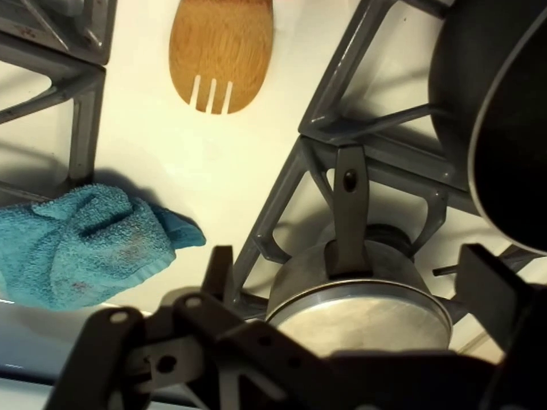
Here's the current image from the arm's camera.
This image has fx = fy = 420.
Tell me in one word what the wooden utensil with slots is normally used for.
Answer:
Cooking
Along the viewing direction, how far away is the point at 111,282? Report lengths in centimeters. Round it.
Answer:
Close to 35 cm.
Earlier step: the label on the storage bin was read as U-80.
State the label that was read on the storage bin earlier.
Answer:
It was U-80.
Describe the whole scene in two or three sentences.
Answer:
The view looks down on a white stovetop with dark grey grates. A metal pot sits on a grate near the gripper, with a dark pan at the upper right. A crumpled blue cloth lies on the left, and the end of a slotted wooden utensil is at the top.
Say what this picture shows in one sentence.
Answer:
A robot gripper is above a white stovetop that holds a metal pot, a dark pan, a blue cloth and a slotted wooden utensil.
